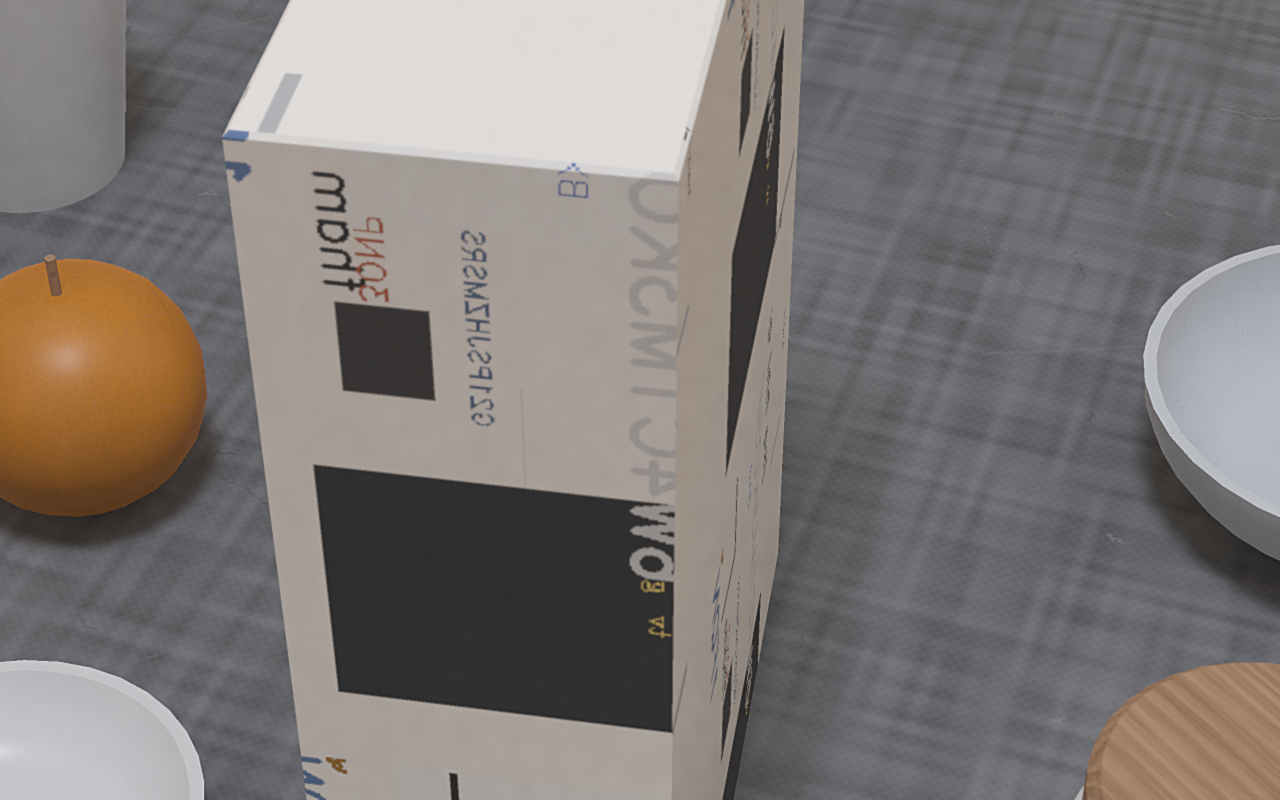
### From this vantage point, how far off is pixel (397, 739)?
0.421 meters.

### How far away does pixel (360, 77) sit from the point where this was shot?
0.357 meters.

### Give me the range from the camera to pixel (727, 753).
0.525 meters.

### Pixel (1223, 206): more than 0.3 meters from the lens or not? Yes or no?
Yes.

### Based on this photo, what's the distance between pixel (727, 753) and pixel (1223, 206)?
0.269 meters.

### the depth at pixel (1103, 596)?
0.602 meters.

